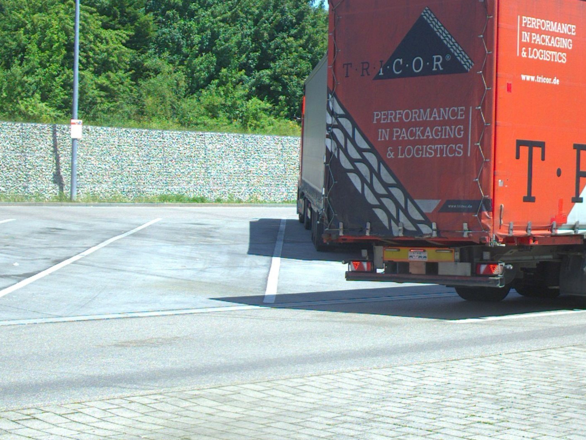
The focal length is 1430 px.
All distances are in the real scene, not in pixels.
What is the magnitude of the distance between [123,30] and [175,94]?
313cm

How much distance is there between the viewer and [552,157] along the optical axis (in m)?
17.0

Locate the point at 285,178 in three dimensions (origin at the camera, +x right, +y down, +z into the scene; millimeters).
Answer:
(-311, -1616, 55422)

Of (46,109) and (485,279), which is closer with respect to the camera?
(485,279)

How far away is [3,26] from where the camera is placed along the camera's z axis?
52767 mm

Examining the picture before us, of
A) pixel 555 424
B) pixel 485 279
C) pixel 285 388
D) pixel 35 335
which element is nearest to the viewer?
pixel 555 424

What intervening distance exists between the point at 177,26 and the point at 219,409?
1908 inches

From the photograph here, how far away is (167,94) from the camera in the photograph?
180 ft

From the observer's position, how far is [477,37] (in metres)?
16.3

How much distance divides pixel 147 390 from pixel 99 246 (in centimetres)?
1724

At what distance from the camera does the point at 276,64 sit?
60.8 meters

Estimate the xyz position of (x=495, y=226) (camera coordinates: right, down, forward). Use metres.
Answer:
(2.29, 0.08, 16.17)

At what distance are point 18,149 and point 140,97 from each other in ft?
28.9

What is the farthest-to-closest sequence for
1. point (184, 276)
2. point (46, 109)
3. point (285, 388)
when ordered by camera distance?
point (46, 109)
point (184, 276)
point (285, 388)

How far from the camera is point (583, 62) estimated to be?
17.4m

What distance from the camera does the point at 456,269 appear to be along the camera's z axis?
1669 cm

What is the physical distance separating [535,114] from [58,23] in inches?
1448

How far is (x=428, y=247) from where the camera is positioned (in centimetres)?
1777

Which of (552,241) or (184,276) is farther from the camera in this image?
(184,276)

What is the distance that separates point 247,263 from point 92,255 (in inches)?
109

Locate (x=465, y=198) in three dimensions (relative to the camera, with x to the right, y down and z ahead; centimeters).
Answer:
(197, -25, 1627)

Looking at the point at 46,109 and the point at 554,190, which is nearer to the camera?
the point at 554,190

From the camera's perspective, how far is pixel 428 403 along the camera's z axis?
934 cm
